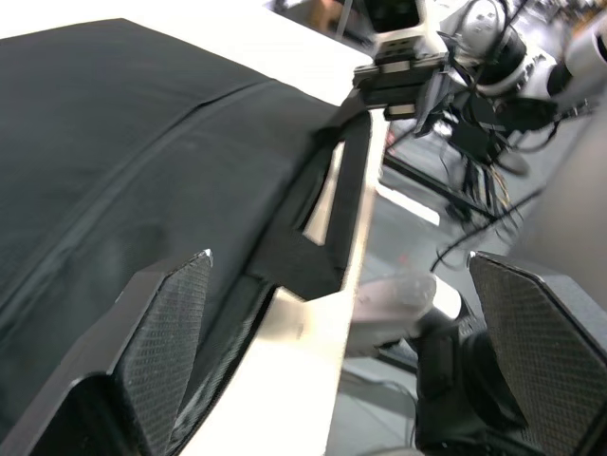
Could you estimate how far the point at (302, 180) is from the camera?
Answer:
The camera is 0.273 metres from the point at (302, 180).
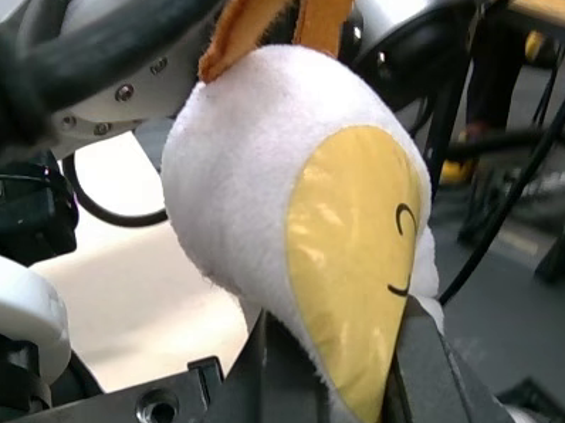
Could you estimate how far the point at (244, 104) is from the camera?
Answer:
The camera is 0.076 metres from the point at (244, 104).
